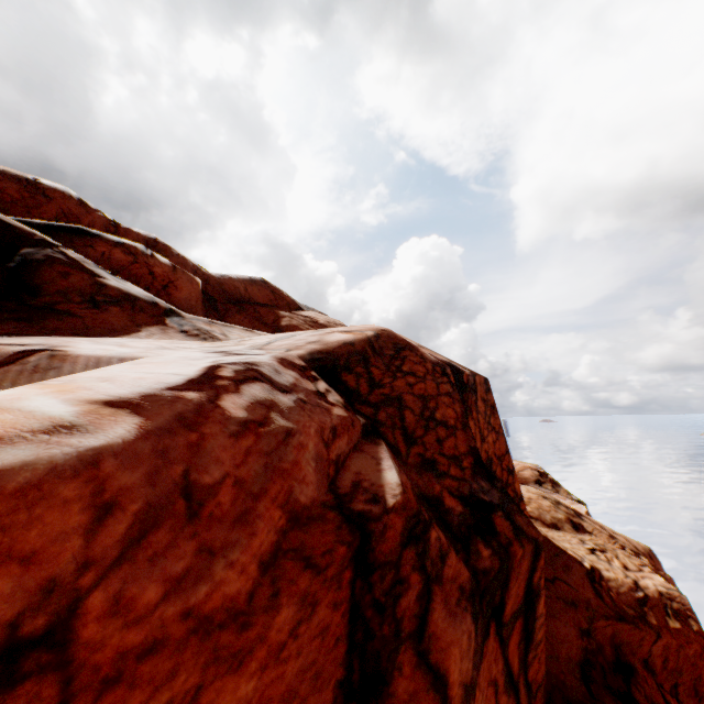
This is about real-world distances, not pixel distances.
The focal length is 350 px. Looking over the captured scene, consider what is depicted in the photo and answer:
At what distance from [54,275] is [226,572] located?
988cm

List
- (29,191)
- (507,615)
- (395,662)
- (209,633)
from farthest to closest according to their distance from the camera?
(29,191), (507,615), (395,662), (209,633)

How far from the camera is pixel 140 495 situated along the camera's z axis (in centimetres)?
247

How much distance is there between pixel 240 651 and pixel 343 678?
1.37m

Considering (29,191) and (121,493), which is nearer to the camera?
(121,493)

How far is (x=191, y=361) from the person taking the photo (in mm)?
5531

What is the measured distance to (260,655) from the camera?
3.04 m

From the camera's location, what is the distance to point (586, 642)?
355 inches

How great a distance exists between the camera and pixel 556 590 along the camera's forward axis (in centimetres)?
987

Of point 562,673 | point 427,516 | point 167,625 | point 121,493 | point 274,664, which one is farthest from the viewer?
point 562,673

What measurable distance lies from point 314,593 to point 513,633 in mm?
4692

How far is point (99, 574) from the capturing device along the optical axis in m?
2.24

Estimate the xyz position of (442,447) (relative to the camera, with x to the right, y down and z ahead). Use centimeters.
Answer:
(172, 180, 667)

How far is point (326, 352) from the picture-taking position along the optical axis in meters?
7.46

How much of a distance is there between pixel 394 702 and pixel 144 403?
4103 mm

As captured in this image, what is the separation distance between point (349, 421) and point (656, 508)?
300 feet

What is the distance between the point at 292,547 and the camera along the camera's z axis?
3807mm

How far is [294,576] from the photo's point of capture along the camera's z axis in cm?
349

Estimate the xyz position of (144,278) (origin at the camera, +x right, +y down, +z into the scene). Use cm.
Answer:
(-839, -296, 1425)

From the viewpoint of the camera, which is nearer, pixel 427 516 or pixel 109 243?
pixel 427 516

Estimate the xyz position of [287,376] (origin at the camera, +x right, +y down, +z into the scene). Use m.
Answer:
(-1.03, 0.40, 5.64)

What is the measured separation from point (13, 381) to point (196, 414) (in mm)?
4338
